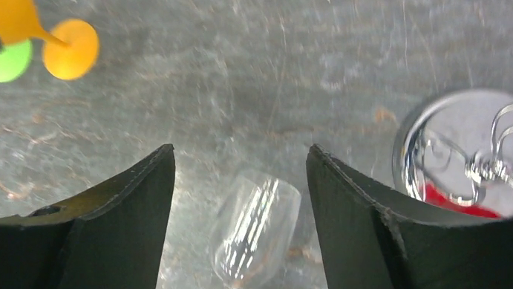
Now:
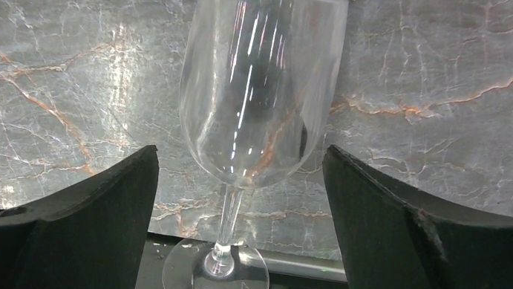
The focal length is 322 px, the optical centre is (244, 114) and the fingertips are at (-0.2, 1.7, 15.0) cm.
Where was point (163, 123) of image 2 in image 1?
[191, 239]
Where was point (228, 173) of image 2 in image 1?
[230, 276]
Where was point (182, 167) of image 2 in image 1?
[194, 271]
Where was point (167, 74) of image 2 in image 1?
[201, 211]
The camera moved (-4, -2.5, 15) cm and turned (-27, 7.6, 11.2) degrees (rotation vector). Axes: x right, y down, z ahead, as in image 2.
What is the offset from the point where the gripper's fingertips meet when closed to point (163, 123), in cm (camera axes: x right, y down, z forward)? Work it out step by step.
In image 1: (191, 239)
Lens distortion: small
Corrected for the turn = (191, 239) rotated by (27, -7.6, -11.2) degrees = (161, 95)
Shift in y = 95 − 123 = -28 px
Pixels from centre = 95 − 114 = -19 px
Depth = (focal length × move down − pixels from centre × move ahead) ÷ shift = (322 × (-2.5) − (-19) × 15) ÷ (-28) = (-805 − (-285)) ÷ (-28) = -520 ÷ (-28) = 18.6 cm
Right of the camera = (x − centre x) × depth ÷ focal length = (163 − 244) × 18.6 ÷ 322 = -4.7 cm
Down from the camera = (y − centre y) × depth ÷ focal length = (123 − 114) × 18.6 ÷ 322 = 0.5 cm
Offset = (right, down, depth) − fingertips = (-4.7, 0.5, 18.6) − (-0.2, 1.7, 15.0) = (-4.5, -1.2, 3.6) cm
Between the fingers? no
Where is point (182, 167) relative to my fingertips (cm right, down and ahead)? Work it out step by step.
In image 1: (194, 271)
Lens distortion: small
Corrected for the turn = (194, 271) rotated by (27, -7.6, -11.2) degrees = (172, 121)
Shift in y = 121 − 167 = -46 px
Pixels from centre = 121 − 114 = 7 px
Depth = (focal length × move down − pixels from centre × move ahead) ÷ shift = (322 × (-2.5) − 7 × 15) ÷ (-46) = (-805 − 105) ÷ (-46) = -910 ÷ (-46) = 19.8 cm
Right of the camera = (x − centre x) × depth ÷ focal length = (182 − 244) × 19.8 ÷ 322 = -3.8 cm
Down from the camera = (y − centre y) × depth ÷ focal length = (167 − 114) × 19.8 ÷ 322 = 3.3 cm
Offset = (right, down, depth) − fingertips = (-3.8, 3.3, 19.8) − (-0.2, 1.7, 15.0) = (-3.6, 1.6, 4.8) cm
Between the fingers? no
